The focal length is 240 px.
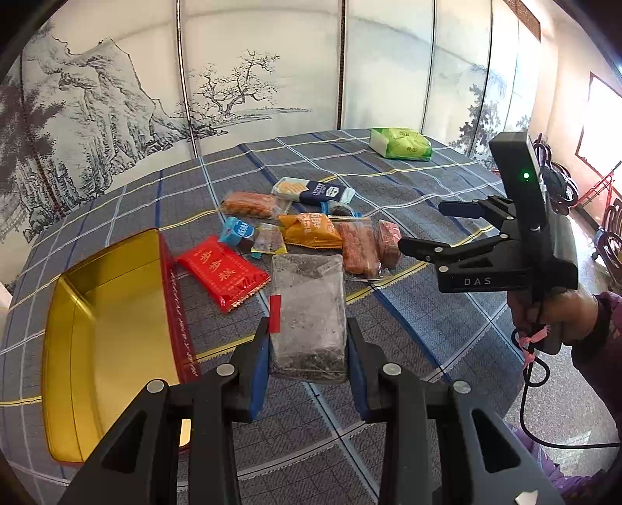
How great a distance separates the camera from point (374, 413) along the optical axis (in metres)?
0.061

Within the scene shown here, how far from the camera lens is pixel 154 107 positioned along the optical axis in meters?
0.449

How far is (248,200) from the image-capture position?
1.073 ft

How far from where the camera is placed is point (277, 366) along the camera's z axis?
94 mm

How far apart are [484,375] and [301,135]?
67.1 centimetres

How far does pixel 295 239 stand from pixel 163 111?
59.0 cm

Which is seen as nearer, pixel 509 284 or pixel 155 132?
pixel 509 284

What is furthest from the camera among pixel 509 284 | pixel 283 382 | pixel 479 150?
pixel 479 150

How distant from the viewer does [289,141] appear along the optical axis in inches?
22.22

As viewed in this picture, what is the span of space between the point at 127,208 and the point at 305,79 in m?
0.632

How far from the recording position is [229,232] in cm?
26.1

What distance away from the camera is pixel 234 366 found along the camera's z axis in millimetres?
75

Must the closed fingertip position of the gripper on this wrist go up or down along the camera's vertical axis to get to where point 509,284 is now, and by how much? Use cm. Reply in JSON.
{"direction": "up", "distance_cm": 2.1}

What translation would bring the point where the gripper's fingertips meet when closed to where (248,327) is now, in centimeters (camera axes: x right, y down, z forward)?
(-5.6, 2.5, 8.4)

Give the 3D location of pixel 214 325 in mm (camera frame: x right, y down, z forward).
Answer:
(-92, 59, 213)

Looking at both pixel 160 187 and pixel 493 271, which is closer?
pixel 493 271

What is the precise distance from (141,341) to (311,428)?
0.186 m

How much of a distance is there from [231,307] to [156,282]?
11.2 cm

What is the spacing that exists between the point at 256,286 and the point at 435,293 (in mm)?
197

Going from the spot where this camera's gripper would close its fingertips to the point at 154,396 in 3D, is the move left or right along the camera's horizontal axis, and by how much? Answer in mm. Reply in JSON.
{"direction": "left", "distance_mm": 50}

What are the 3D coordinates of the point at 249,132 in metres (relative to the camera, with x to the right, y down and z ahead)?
(-0.186, -0.411, 0.651)

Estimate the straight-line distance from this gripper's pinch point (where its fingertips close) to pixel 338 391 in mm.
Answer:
85

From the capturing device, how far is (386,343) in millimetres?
204

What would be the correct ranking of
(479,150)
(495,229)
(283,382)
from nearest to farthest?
(283,382) < (495,229) < (479,150)

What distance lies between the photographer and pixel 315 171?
1.386 feet

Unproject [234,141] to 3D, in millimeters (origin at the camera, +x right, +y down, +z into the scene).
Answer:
(-232, -381, 649)

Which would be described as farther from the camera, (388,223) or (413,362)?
(388,223)
